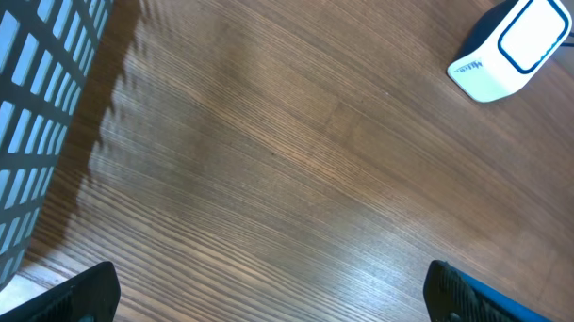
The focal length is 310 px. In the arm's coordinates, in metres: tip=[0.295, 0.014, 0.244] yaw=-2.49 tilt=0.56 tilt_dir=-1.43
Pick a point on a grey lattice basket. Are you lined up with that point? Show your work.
Grey lattice basket: at (34, 36)
Spot straight below the gripper: (204, 205)
Gap right in the picture ~ -0.101 m
Gap up in the picture ~ 0.103 m
Picture right, in the arm's axes = (cos(yaw), sin(yaw)) = (cos(-2.49), sin(-2.49)) = (-0.795, -0.606)
Picture up, in the arm's axes = (-sin(yaw), cos(yaw)) = (0.606, -0.795)
Move = gap right * picture right + gap up * picture up = -0.101 * (-0.795, -0.606) + 0.103 * (0.606, -0.795) = (0.143, -0.021) m
Goal = tip + move = (0.295, 0.014) + (0.143, -0.021) = (0.438, -0.007) m
Distance to move = sqrt(0.143**2 + (-0.021)**2) = 0.145 m
Lined up (within 0.02 m)? 0.145 >= 0.02, so no
